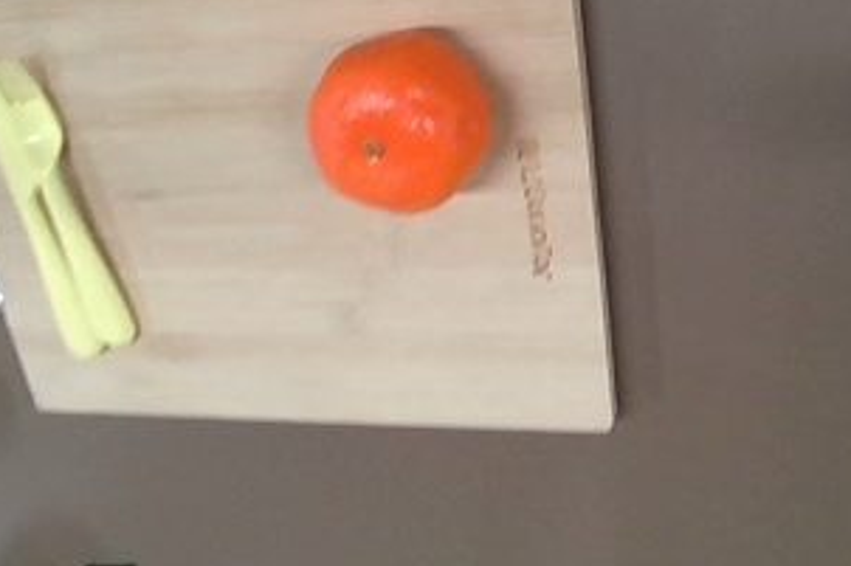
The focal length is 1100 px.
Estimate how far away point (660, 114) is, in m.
0.482
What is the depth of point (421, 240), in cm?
52.2
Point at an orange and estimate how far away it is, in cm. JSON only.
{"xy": [401, 111], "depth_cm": 43.5}
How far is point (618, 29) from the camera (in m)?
0.470
